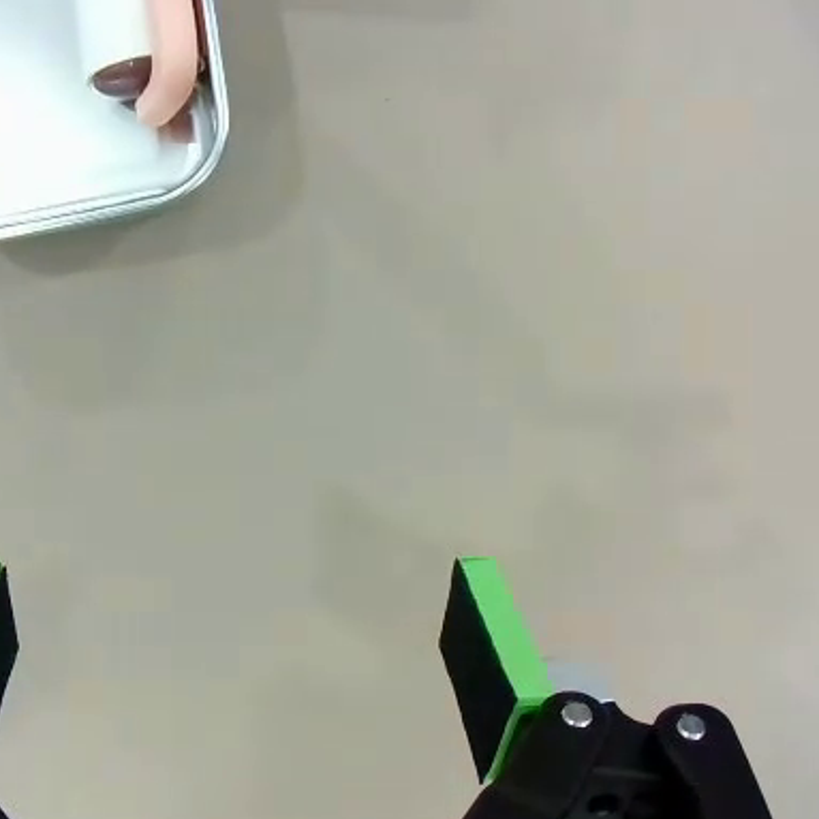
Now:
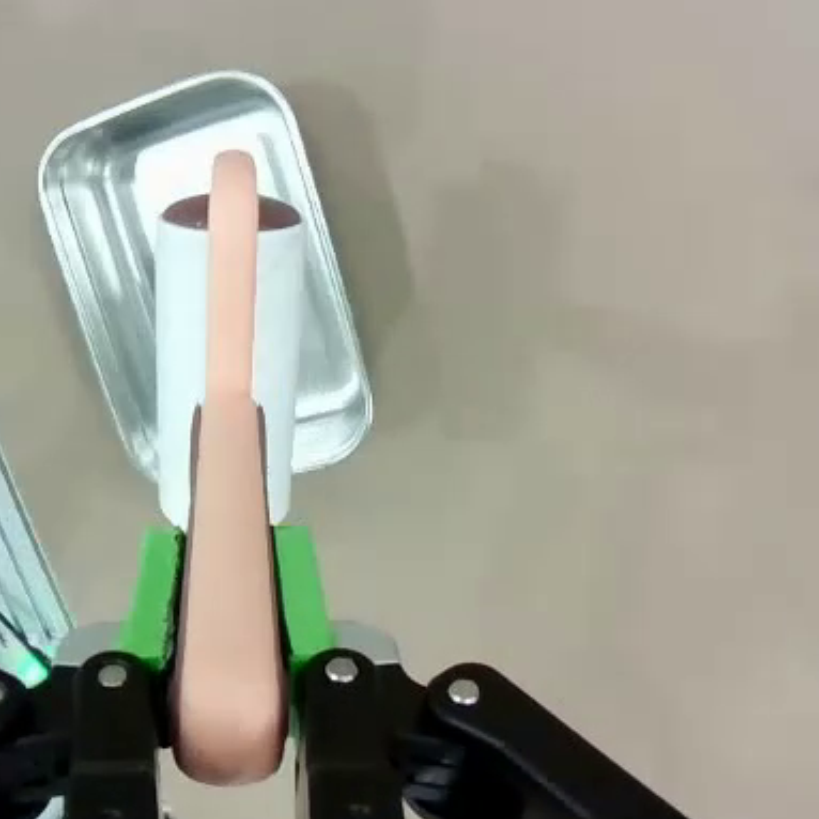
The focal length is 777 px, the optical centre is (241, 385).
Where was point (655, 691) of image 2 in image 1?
[565, 664]
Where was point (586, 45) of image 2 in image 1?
out of view
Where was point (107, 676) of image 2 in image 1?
on the gripper
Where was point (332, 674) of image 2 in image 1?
on the gripper
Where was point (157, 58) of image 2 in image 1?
out of view
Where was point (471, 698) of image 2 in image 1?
on the gripper
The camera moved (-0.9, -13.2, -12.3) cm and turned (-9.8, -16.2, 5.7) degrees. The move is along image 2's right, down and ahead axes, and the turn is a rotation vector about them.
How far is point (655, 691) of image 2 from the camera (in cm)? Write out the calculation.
Same point in image 1: (565, 664)
Lens distortion: too large to triangulate
Depth by eye ~ 40.7 cm
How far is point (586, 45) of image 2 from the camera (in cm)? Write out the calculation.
Same point in image 1: out of view, so can't triangulate
Depth by eye ~ 32.2 cm
